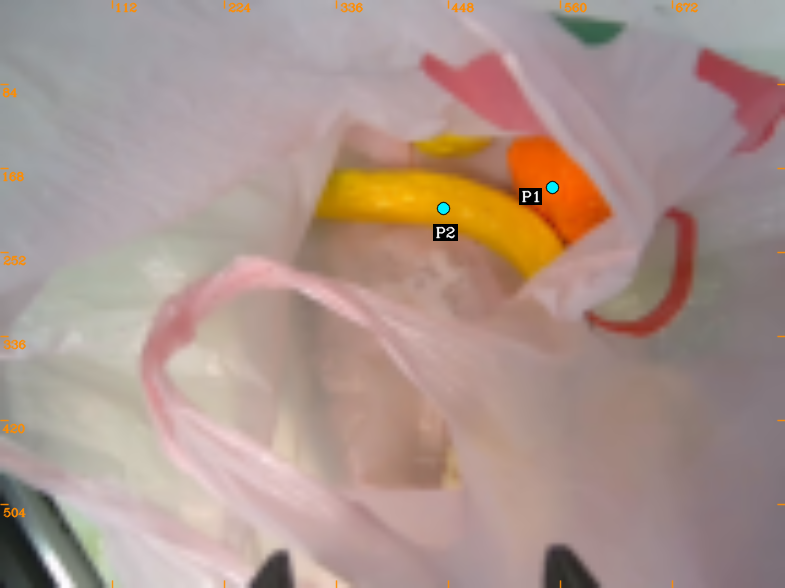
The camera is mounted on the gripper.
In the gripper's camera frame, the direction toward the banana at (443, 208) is up.
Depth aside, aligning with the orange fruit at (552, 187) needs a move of 8cm to the right and 2cm up.
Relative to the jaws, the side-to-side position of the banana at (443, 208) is 2cm to the right.
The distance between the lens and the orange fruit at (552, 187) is 26cm.
